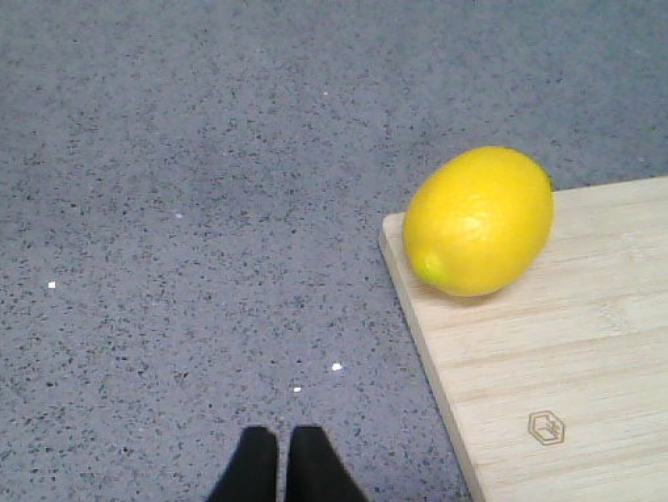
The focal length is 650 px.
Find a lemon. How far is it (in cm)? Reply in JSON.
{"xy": [477, 222], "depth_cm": 29.8}
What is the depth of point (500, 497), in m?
0.284
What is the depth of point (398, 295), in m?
0.360
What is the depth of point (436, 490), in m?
0.303
